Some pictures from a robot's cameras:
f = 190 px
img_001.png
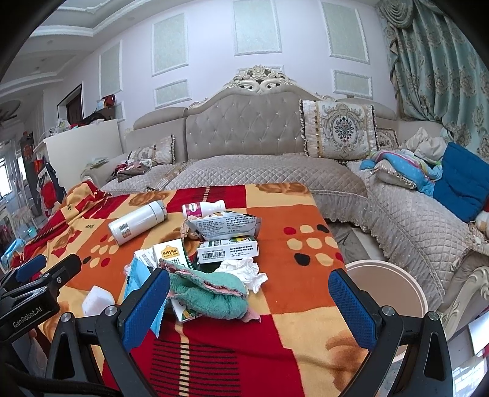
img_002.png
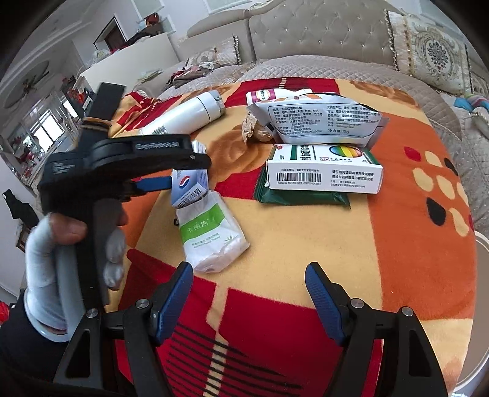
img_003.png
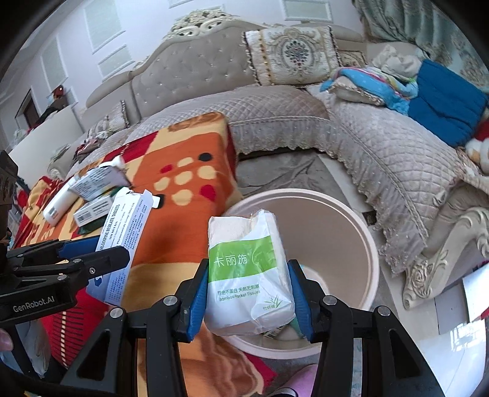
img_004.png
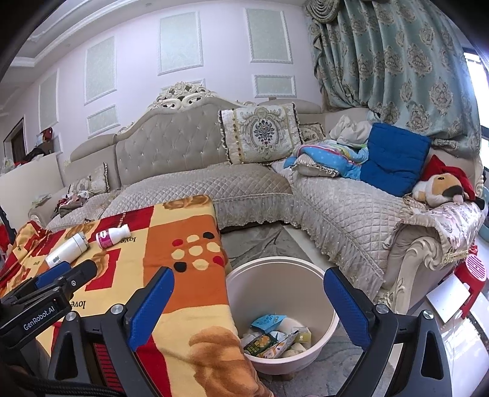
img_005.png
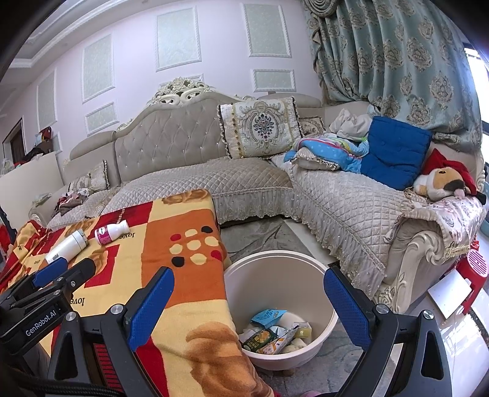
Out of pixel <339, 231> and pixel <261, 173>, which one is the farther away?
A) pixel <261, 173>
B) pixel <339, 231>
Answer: A) pixel <261, 173>
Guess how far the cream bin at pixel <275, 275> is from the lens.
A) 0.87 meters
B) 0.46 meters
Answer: B) 0.46 meters
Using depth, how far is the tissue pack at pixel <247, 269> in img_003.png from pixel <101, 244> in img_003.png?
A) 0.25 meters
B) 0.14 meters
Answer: B) 0.14 meters
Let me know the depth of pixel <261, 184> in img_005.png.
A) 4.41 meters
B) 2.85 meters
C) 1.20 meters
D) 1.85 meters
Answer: C) 1.20 meters
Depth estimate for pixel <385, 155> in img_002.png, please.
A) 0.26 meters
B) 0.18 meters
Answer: B) 0.18 meters
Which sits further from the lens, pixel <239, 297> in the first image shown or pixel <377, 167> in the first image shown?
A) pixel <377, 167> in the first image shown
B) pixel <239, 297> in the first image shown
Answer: A) pixel <377, 167> in the first image shown
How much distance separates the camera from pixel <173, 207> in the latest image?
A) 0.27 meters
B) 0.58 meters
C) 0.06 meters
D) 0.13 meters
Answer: B) 0.58 meters
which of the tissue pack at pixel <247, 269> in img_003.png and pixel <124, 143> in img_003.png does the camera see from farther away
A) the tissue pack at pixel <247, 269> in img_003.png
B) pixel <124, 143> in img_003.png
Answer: B) pixel <124, 143> in img_003.png
